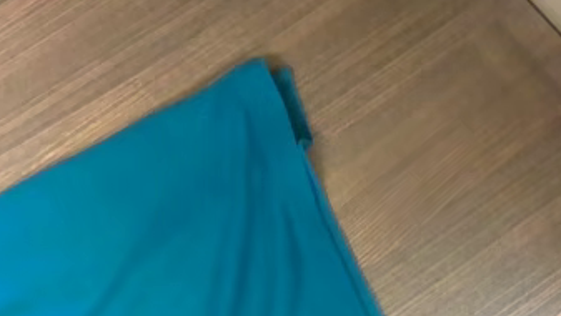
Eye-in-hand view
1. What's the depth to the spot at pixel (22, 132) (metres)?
0.461 metres
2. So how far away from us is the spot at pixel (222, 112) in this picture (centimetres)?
46.8 centimetres
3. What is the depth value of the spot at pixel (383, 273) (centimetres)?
43.8 centimetres
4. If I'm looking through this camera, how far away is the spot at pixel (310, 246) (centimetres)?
44.2 centimetres
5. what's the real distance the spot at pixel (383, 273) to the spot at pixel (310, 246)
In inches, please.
2.5 inches
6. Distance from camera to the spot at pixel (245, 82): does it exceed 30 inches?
no
